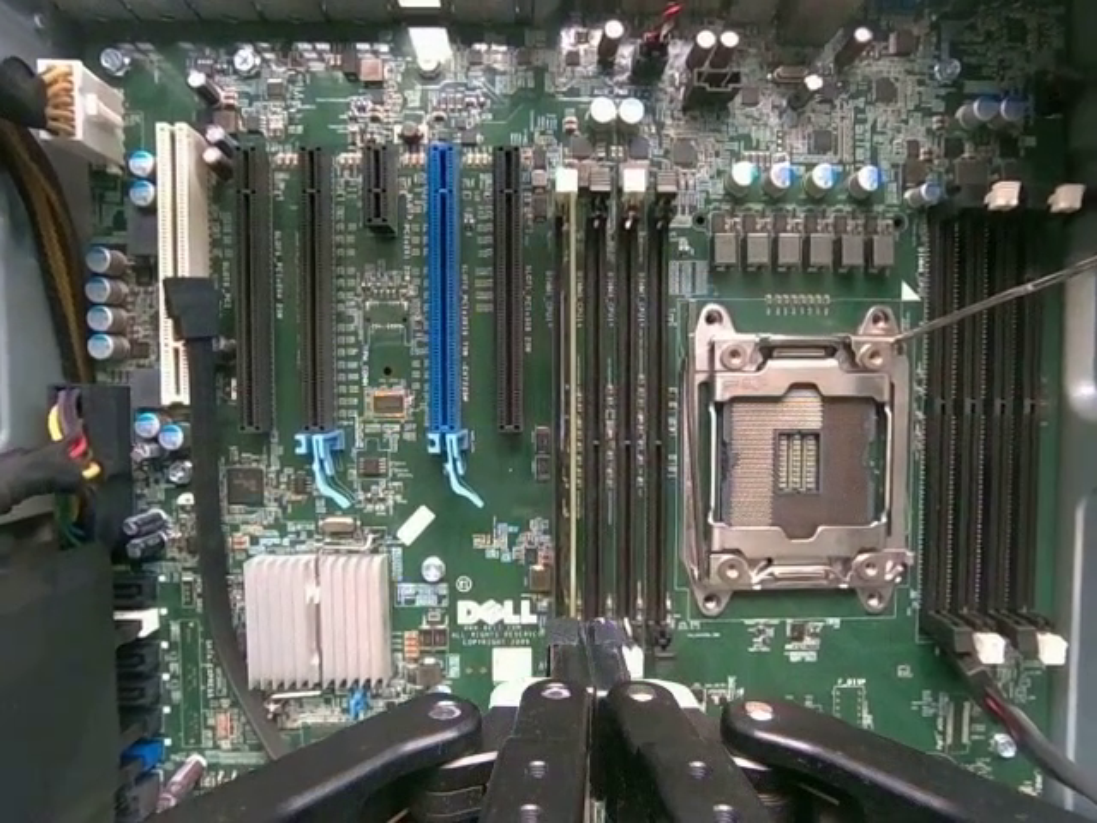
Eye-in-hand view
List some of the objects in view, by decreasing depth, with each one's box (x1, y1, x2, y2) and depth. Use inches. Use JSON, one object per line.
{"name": "black memory slot", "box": [922, 218, 951, 614], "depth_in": 8.8}
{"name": "black memory slot", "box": [1011, 225, 1047, 612], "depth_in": 8.8}
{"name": "black memory slot", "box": [956, 211, 989, 612], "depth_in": 8.7}
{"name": "black memory slot", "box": [581, 197, 608, 619], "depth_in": 8.7}
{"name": "green computer motherboard", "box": [89, 3, 1061, 792], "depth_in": 8.7}
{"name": "black memory slot", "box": [614, 213, 641, 616], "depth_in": 8.7}
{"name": "black memory slot", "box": [644, 199, 674, 638], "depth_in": 8.6}
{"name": "black expansion slot", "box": [297, 147, 334, 432], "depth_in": 8.4}
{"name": "silver heatsink", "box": [243, 554, 391, 689], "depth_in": 8.4}
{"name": "black expansion slot", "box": [233, 146, 274, 434], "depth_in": 8.4}
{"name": "black expansion slot", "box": [492, 147, 525, 434], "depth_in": 8.4}
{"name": "blue expansion slot", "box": [427, 142, 483, 508], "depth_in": 8.3}
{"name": "black expansion slot", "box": [362, 144, 399, 235], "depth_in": 8.3}
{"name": "black flat cable", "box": [163, 278, 290, 760], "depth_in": 7.8}
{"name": "white power connector", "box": [36, 58, 125, 168], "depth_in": 7.7}

